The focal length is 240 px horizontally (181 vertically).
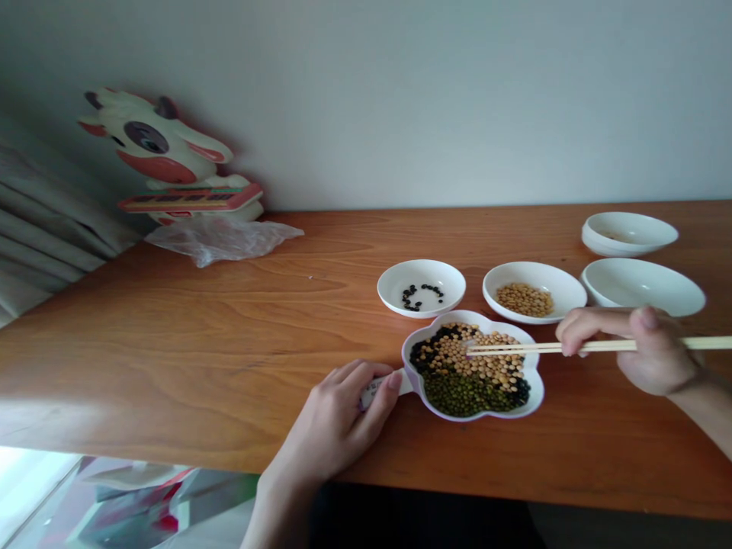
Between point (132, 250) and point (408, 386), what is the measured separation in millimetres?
756

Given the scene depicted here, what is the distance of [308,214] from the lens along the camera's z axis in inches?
25.29

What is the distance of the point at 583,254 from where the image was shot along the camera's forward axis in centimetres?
35.6

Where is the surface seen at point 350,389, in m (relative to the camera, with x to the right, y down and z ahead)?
(-0.012, 0.137, 0.216)

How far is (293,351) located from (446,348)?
20.0 cm

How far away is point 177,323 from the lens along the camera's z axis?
1.378 ft

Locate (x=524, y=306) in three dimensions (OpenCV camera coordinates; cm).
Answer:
(21.5, 5.8, 28.8)

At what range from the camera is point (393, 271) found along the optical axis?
13.22 inches

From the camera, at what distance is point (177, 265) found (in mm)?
572

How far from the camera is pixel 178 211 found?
57.7 centimetres

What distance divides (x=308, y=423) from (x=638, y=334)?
0.27m

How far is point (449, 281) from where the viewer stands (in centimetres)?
31.7

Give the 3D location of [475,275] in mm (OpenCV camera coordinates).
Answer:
(180, 3, 362)

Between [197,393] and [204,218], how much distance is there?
0.45 meters

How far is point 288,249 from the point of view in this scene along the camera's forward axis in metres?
0.53

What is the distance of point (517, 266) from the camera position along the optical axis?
29.4 centimetres

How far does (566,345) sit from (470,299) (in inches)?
6.59

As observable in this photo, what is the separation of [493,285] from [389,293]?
15.0cm
